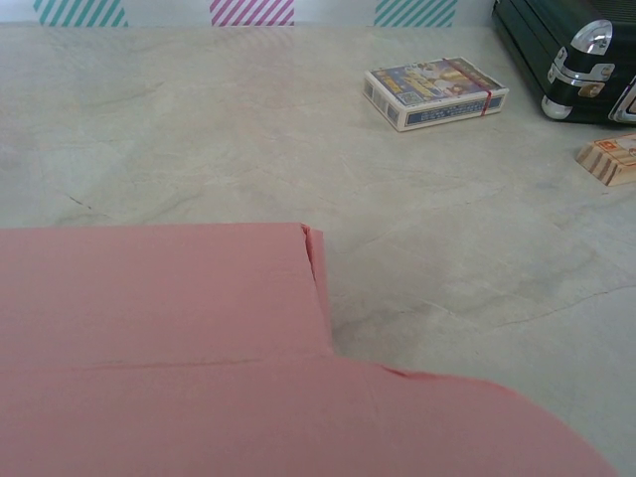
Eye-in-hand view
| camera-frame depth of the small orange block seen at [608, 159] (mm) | 235 |
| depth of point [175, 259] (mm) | 135 |
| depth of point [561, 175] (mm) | 244 |
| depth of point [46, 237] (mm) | 142 |
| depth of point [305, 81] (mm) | 317 |
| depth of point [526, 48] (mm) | 317 |
